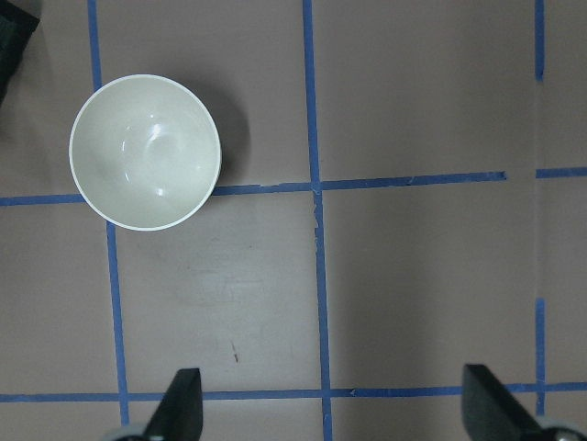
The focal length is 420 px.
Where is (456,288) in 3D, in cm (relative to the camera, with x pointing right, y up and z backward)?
(17.7, -7.7, -47.2)

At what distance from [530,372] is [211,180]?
41.3 cm

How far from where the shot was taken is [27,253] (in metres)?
0.497

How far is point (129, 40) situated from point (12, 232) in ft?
0.858

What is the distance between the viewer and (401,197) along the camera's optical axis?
466 millimetres

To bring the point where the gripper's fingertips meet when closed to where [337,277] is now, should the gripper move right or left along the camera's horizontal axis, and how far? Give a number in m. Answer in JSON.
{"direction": "right", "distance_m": 0.033}

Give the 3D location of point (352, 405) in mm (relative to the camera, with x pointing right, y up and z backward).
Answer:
(64, -215, -490)

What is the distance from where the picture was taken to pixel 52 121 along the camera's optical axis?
482 mm

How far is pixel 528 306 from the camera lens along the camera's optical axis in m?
0.469

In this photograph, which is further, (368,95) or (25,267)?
(25,267)

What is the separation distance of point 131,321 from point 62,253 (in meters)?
0.113

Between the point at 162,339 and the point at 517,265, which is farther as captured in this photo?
the point at 162,339

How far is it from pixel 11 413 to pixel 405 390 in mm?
478

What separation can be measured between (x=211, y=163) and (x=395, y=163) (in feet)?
0.663

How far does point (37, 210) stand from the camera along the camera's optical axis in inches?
19.39

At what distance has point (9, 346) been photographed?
1.668ft

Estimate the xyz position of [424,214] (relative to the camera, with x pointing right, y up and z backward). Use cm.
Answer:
(13.9, 0.6, -46.7)

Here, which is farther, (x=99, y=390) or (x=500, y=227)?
(x=99, y=390)

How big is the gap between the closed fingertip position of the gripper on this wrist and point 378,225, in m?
0.324

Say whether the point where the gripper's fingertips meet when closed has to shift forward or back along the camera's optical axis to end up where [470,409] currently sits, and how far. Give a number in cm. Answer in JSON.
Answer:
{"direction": "back", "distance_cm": 2.3}

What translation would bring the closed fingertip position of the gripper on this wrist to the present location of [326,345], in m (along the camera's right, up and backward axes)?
(0.021, -0.086, -0.326)

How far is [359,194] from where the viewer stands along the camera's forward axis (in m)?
0.469

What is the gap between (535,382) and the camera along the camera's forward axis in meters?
0.476

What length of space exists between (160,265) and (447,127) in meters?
0.355

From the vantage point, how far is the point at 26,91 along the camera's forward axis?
48.0cm
